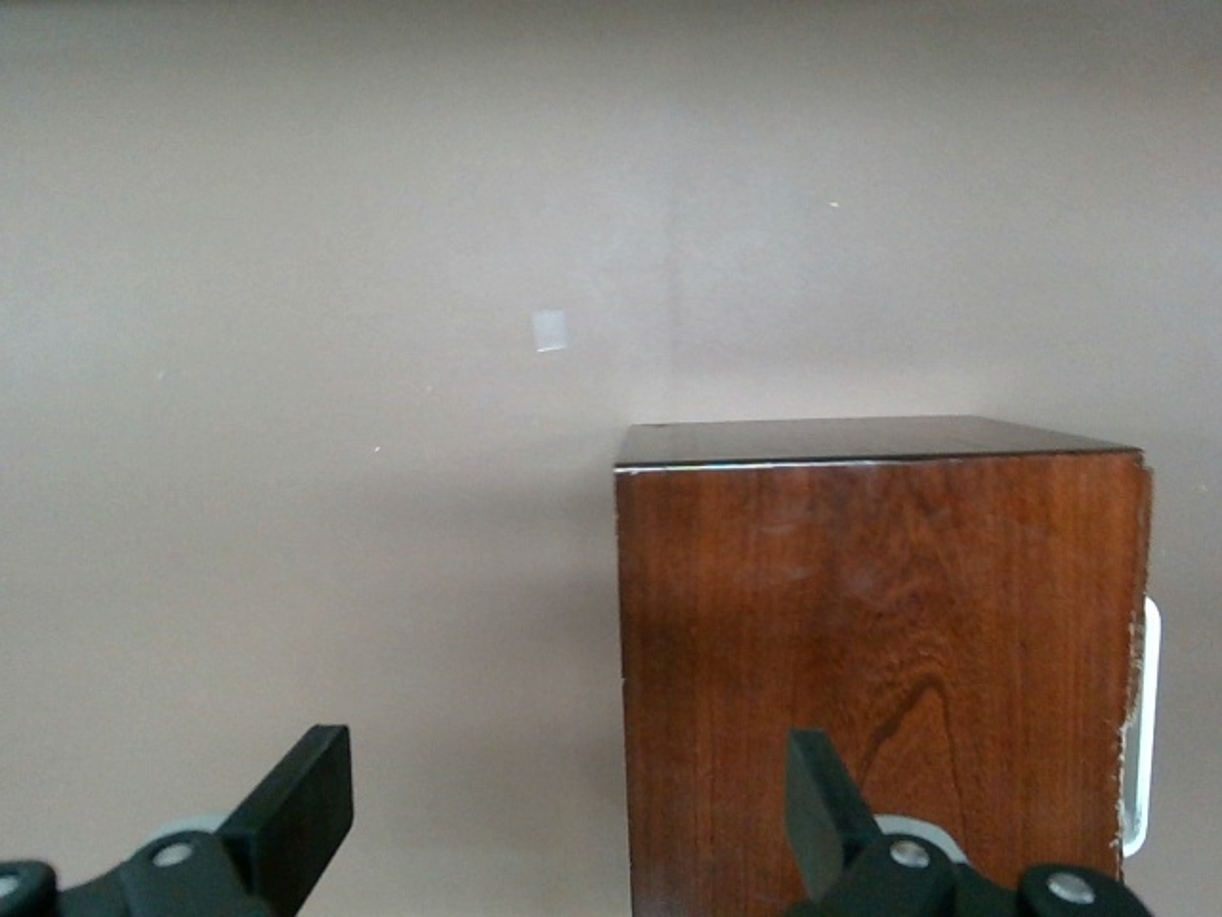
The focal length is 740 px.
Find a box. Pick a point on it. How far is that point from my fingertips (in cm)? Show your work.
Where the fingertips would meet: pixel (570, 746), depth ≈ 16.4 cm
Box: pixel (881, 631), depth ≈ 36.9 cm
Forward = object depth - fingertip depth = 36.9 - 16.4 = 20.5 cm
Right of the fingertips ≈ 14.2 cm
Down from the fingertips ≈ 2.0 cm
Total distance = √(forward² + right² + down²) = √(20.5² + 14.2² + 2.0²) = 25.0 cm
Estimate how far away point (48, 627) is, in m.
0.620
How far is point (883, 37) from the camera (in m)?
0.518
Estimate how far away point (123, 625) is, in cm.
61.6
